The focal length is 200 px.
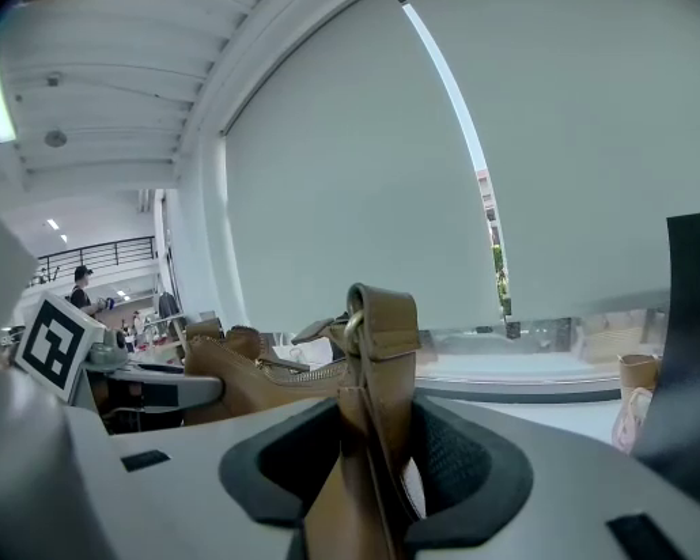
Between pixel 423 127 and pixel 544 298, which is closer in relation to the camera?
pixel 544 298

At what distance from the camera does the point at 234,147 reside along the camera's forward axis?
4.725ft

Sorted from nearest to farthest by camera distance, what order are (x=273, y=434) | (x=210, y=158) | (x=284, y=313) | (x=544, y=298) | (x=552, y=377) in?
(x=273, y=434), (x=544, y=298), (x=552, y=377), (x=284, y=313), (x=210, y=158)

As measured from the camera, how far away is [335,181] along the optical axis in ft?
2.976

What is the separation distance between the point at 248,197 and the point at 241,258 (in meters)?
0.462

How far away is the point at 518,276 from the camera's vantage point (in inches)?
19.93

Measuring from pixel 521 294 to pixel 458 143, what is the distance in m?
0.544

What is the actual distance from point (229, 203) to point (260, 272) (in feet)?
2.326

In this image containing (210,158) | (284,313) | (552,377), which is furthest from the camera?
(210,158)

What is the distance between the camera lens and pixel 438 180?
64.1 cm

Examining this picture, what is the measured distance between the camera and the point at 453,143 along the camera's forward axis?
22.83 inches

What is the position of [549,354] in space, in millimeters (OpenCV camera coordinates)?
(1103, 404, 781)

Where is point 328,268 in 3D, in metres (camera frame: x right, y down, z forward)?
(-0.108, -0.057, 1.017)

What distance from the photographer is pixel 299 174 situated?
1034 mm

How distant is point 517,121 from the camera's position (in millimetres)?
422

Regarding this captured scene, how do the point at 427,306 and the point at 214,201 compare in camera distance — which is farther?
the point at 214,201

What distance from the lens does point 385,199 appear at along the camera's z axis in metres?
0.777

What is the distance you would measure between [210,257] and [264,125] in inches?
40.55

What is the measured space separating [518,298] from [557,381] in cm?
49.4

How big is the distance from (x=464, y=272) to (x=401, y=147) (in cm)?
52.5

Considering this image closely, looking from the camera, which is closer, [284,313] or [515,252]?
[515,252]

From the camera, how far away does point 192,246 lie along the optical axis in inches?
74.51

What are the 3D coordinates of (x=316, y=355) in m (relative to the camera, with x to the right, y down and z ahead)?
(-0.219, 0.465, 1.231)
